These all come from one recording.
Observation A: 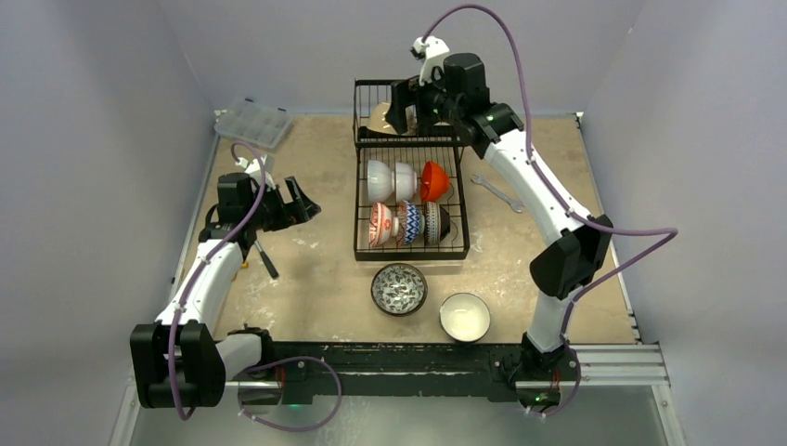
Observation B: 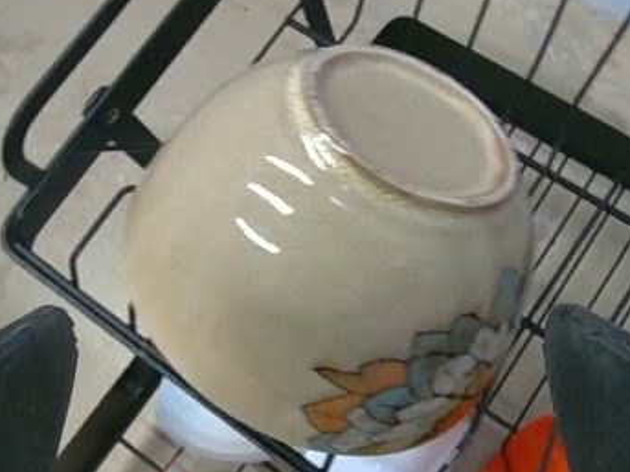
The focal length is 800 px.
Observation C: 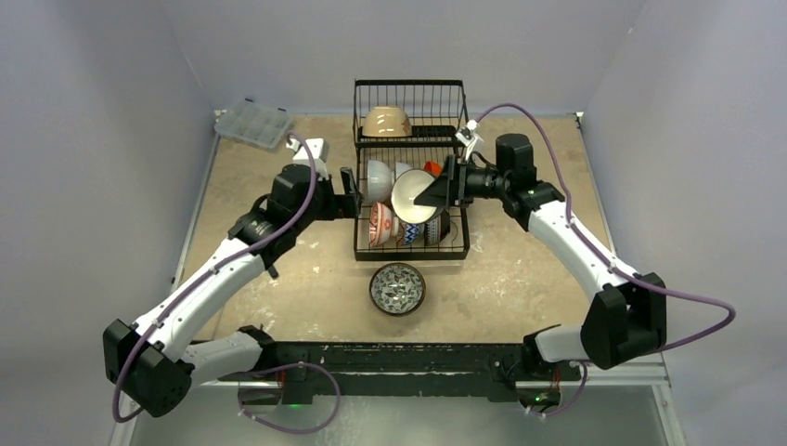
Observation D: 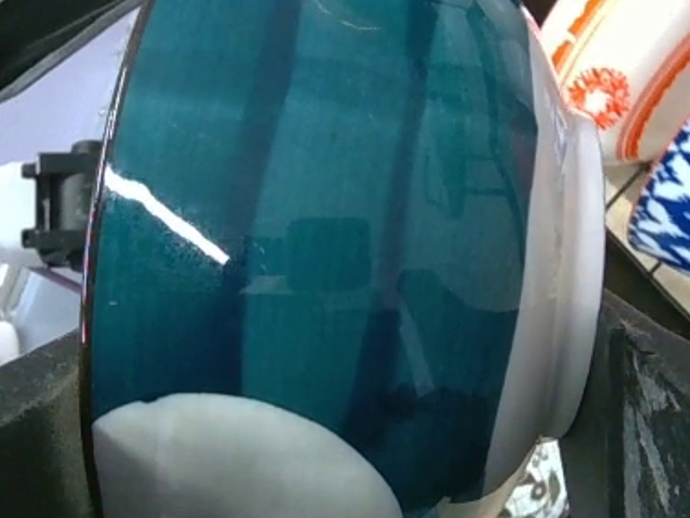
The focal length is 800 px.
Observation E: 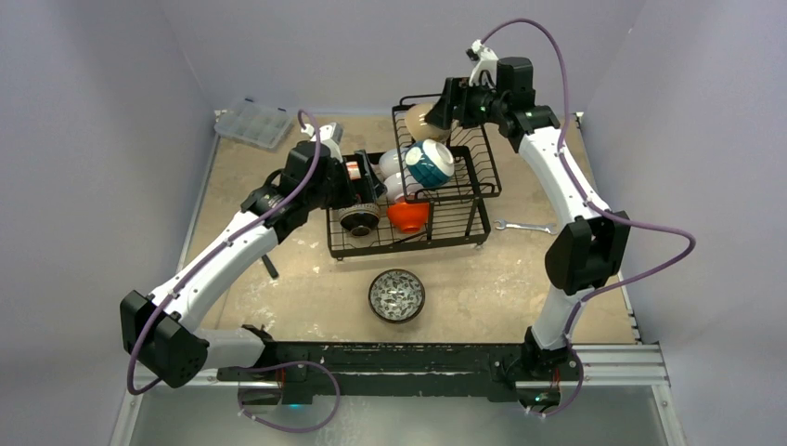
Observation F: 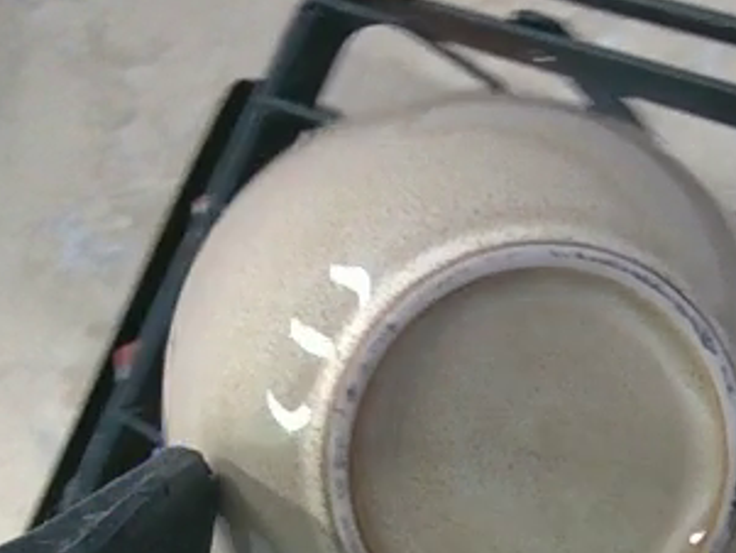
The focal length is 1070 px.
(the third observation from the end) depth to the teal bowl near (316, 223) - 8.7 centimetres
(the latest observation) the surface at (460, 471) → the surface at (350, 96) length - 41.6 centimetres
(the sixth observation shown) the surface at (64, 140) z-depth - 63.5 centimetres
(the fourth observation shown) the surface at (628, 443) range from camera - 9.6 centimetres
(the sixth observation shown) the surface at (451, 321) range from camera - 13.3 centimetres
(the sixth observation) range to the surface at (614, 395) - 13.3 centimetres
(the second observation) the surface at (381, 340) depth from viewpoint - 17.7 centimetres
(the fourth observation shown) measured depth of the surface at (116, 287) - 8.8 centimetres
